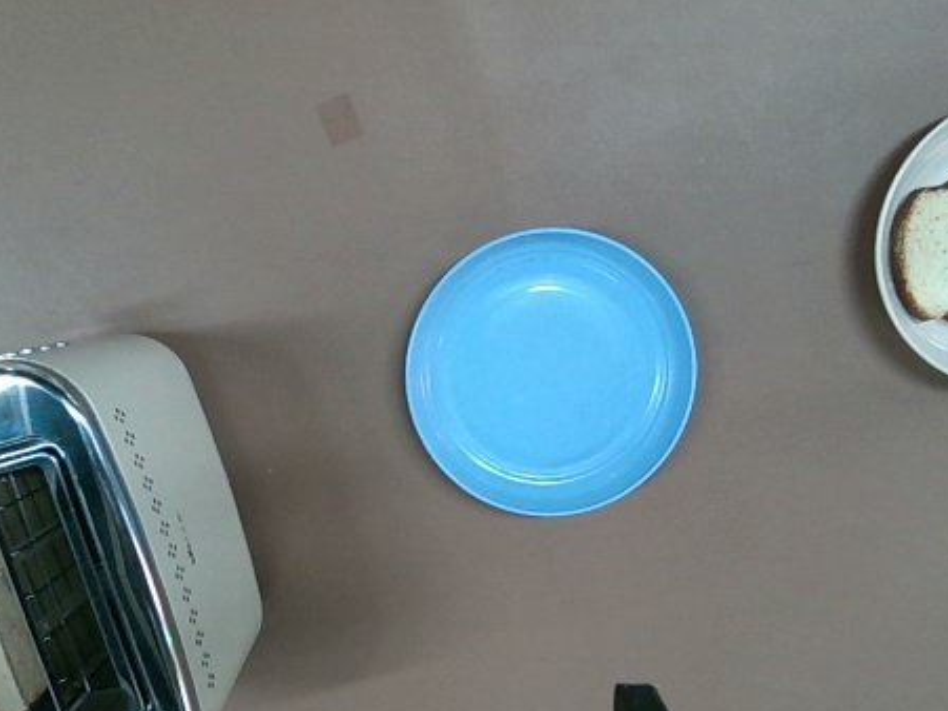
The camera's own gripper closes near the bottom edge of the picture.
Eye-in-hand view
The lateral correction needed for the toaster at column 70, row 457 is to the left.
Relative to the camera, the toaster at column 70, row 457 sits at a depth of 41 cm.
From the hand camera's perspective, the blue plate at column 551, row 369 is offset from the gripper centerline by 4 cm up.
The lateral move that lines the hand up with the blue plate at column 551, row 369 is 9 cm to the right.
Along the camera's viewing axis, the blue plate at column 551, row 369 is 57 cm out.
